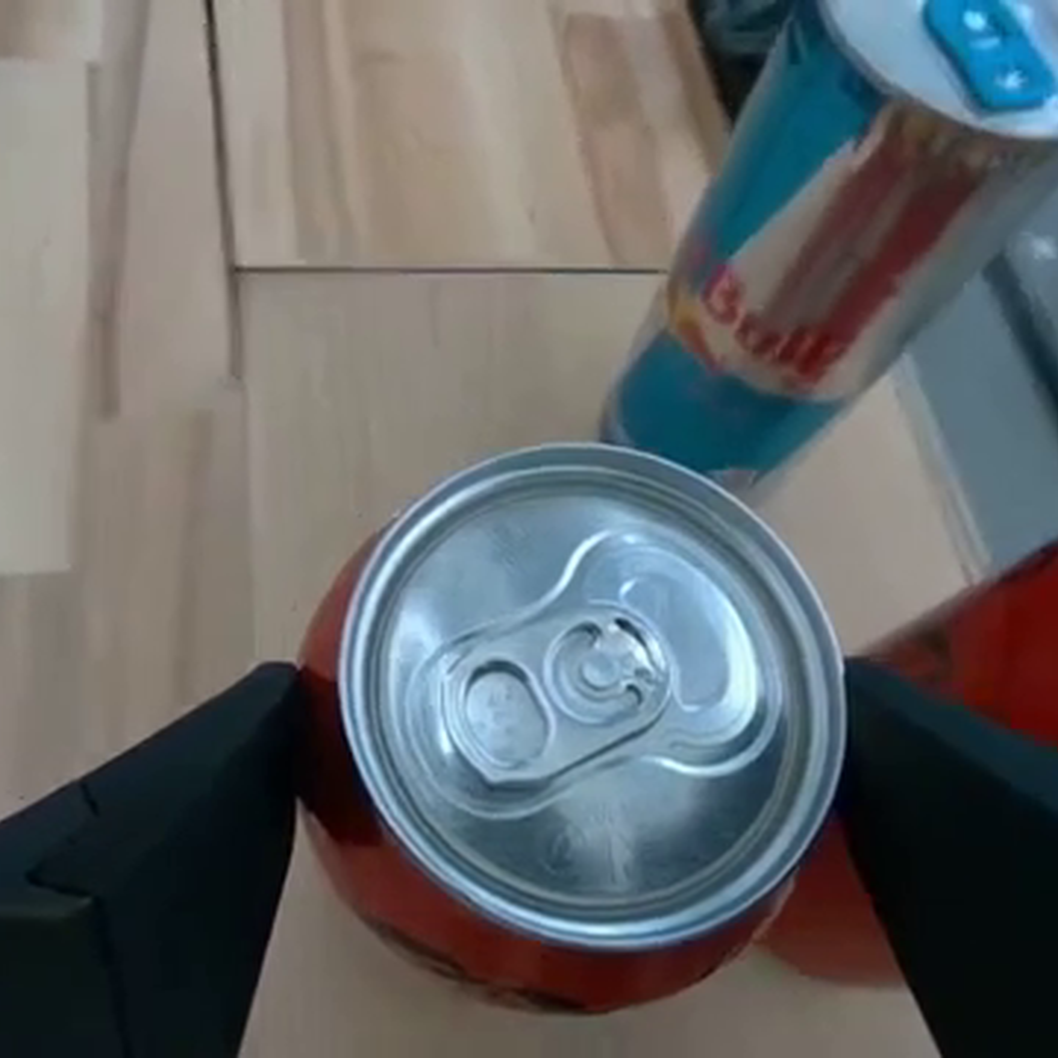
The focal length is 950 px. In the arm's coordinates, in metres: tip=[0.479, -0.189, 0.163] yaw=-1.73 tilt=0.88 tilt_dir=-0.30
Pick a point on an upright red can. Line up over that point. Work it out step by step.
Upright red can: pixel (565, 733)
Going straight down, the gripper lands at: (576, 695)
Error right in the picture ≈ -0.004 m
Error up in the picture ≈ -0.009 m
Picture right, in the arm's axes = (cos(yaw), sin(yaw)) = (cos(-1.73), sin(-1.73)) = (-0.159, -0.987)
Picture up, in the arm's axes = (-sin(yaw), cos(yaw)) = (0.987, -0.159)
Move = error right × picture right + error up × picture up = -0.004 × (-0.159, -0.987) + (-0.009) × (0.987, -0.159) = (-0.008, 0.005) m
Goal = tip + move = (0.479, -0.189) + (-0.008, 0.005) = (0.471, -0.184) m
Distance to move = √((-0.008)² + 0.005²) = 0.009 m
Lined up before moving (within 0.02 m)? 0.009 < 0.02, so yes
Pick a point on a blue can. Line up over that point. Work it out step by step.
Blue can: pixel (844, 251)
Going straight down, the gripper lands at: (576, 695)
Error right in the picture ≈ 0.051 m
Error up in the picture ≈ 0.083 m
Picture right, in the arm's axes = (cos(yaw), sin(yaw)) = (cos(-1.73), sin(-1.73)) = (-0.159, -0.987)
Picture up, in the arm's axes = (-sin(yaw), cos(yaw)) = (0.987, -0.159)
Move = error right × picture right + error up × picture up = 0.051 × (-0.159, -0.987) + 0.083 × (0.987, -0.159) = (0.074, -0.064) m
Goal = tip + move = (0.479, -0.189) + (0.074, -0.064) = (0.553, -0.253) m
Distance to move = √(0.074² + (-0.064)²) = 0.098 m
Lined up before moving (within 0.02 m)? 0.098 ≥ 0.02, so no
